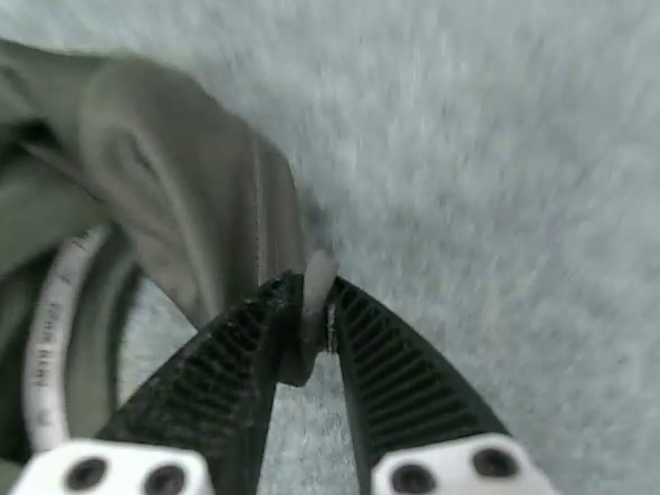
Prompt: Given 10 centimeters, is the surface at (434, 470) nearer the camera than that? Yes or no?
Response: yes

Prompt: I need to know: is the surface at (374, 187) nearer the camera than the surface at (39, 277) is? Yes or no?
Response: no

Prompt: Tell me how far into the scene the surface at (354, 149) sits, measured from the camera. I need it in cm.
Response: around 19.6 centimeters

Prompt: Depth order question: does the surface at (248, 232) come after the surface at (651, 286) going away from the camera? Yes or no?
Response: no

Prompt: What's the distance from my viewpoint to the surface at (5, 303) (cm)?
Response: around 15.3 centimeters

